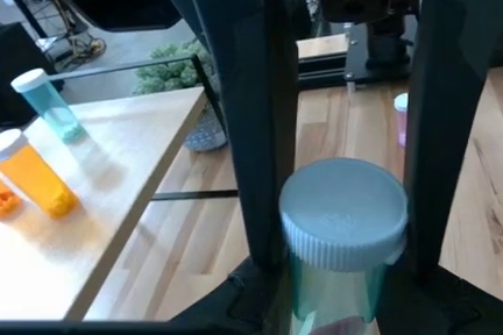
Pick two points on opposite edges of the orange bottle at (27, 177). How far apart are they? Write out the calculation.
Real span ≈ 2.2 cm
Edges: (18, 187), (43, 161)
Span in pixels = √((43 − 18)² + (187 − 161)²) = 36 px
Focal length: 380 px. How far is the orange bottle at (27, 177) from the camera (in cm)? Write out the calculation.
Depth = focal length × real span / span in pixels = 380 × 2.2 / 36 = 23.2 cm
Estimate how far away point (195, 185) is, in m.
0.49
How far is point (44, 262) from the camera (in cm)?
23.4
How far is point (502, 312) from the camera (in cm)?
6.3
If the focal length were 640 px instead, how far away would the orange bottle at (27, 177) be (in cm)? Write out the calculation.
Depth = focal length × real span / span in pixels = 640 × 2.2 / 36 = 39.1 cm
